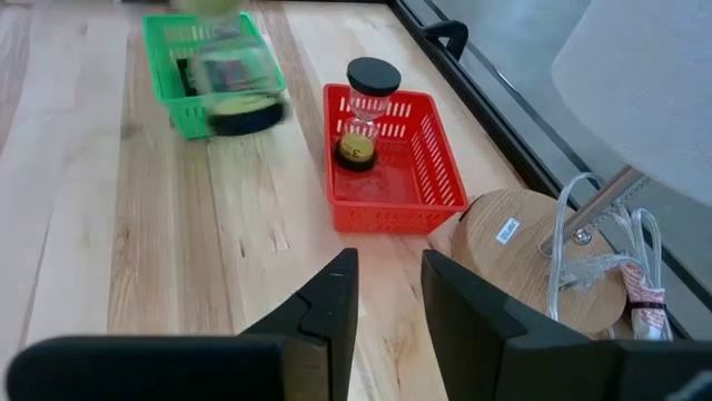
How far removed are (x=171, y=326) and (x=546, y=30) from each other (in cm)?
307.5

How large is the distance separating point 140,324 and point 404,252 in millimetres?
207

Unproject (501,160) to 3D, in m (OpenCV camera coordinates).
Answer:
(0.169, -0.049, 0.420)

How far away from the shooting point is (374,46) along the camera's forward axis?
0.537 meters

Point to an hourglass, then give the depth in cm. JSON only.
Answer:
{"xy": [367, 106], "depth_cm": 32.1}

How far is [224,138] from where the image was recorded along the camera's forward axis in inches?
14.41

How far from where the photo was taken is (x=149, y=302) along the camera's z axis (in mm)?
254

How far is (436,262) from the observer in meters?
0.094

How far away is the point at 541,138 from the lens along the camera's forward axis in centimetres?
181.5

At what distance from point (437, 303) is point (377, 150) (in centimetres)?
31.5

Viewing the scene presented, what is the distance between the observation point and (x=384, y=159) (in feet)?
1.268

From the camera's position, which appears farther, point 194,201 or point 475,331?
point 194,201

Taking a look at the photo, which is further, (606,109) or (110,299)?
(110,299)

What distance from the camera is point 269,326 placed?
6.1 cm

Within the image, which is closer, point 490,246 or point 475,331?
point 475,331

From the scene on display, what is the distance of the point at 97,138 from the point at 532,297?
40.5 centimetres

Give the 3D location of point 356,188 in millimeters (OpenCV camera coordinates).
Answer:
(0, -14, 354)

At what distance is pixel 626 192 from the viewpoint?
23.1 cm
